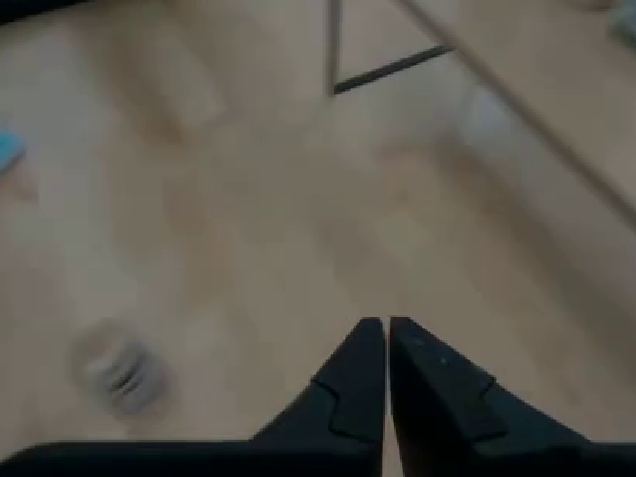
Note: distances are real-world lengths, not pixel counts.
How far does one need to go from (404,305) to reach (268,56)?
0.961 ft

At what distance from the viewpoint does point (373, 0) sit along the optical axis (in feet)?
1.817

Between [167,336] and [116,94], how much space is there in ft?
0.826

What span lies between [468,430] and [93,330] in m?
0.341

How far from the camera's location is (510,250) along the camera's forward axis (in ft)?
1.254

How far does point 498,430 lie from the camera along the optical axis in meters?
0.058

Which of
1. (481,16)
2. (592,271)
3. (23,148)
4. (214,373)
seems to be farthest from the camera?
(23,148)

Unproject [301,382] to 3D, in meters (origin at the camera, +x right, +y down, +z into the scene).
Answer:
(-0.011, 0.095, 0.329)

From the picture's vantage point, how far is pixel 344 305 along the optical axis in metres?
0.358

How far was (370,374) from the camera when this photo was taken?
7.5cm

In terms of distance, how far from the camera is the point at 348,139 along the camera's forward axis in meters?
0.444

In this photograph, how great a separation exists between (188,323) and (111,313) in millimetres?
56

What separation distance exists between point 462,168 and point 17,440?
1.242 ft

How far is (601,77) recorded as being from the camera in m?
0.268

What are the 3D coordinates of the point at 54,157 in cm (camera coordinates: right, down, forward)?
(-22.3, -6.8, 43.3)

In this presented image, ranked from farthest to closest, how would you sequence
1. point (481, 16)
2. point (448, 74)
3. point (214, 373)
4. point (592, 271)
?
point (448, 74) → point (592, 271) → point (214, 373) → point (481, 16)

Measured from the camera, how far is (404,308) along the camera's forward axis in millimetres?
356

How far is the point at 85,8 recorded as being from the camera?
0.543 m

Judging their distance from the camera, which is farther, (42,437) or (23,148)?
(23,148)

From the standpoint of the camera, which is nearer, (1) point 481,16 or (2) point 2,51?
(1) point 481,16

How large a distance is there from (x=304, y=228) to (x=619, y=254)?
248 mm

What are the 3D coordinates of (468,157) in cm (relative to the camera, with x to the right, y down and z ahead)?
(13.2, -7.0, 43.2)

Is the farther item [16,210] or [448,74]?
[448,74]
